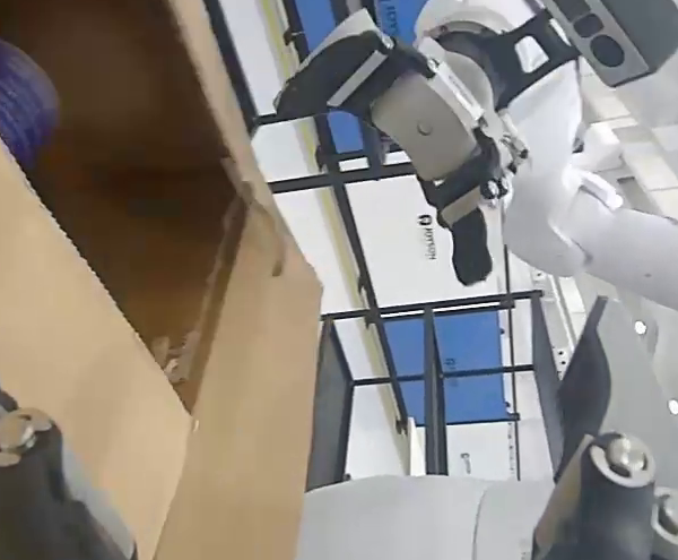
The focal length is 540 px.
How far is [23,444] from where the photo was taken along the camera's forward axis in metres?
0.077

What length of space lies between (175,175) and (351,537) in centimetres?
35.1

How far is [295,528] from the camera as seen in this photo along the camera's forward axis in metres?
0.291

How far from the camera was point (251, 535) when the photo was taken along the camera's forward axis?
24.6 centimetres

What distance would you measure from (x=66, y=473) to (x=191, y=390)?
0.505ft

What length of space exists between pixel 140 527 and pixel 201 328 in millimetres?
94

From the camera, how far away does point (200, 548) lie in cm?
20.5

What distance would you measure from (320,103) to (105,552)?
0.817 ft

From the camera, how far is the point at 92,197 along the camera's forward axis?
0.342 m

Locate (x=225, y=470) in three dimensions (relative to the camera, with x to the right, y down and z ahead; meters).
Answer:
(-0.050, 0.083, 0.236)

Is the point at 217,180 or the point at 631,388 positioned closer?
the point at 631,388

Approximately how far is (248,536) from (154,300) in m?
0.119

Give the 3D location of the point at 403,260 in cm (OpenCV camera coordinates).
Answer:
(46.6, -13.7, 391.0)

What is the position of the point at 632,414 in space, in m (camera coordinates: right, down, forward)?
(0.051, 0.023, 0.094)

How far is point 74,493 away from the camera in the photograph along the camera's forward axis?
0.075 meters

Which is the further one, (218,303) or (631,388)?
(218,303)

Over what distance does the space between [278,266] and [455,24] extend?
0.189m

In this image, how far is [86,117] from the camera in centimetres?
30.7

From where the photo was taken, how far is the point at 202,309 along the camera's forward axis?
25.5cm

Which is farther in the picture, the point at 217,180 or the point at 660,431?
the point at 217,180

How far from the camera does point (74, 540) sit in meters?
0.069
